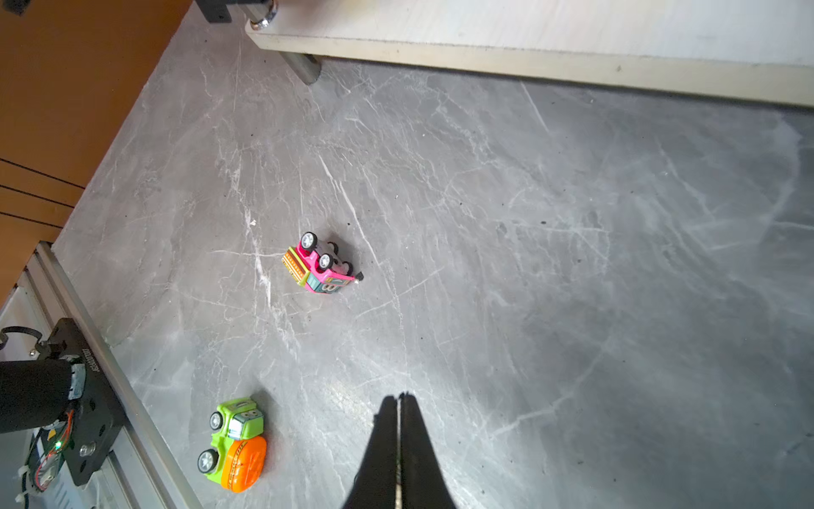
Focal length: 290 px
**how much further forward from the gripper tips to the green-and-orange car at column 236, row 445
(1) 0.115 m (2) 0.161 m (3) 0.058 m (4) 0.082 m**
3

**To get the tool pointing straight at the green-and-orange car at column 236, row 445, which way do I go and by how much?
(1) 0.110 m to the right, 0.118 m up (2) 0.110 m to the right, 0.118 m down (3) 0.110 m to the left, 0.118 m down (4) 0.110 m to the left, 0.118 m up**
3

**What is the lateral distance, with direction, from the gripper tips to the pink car at column 321, row 267?
(1) 0.052 m to the right (2) 0.052 m to the left**
2

**Looking at this photo, what's the depth of the pink car at column 321, row 267?
(1) 0.428 m (2) 0.901 m (3) 0.203 m**
3

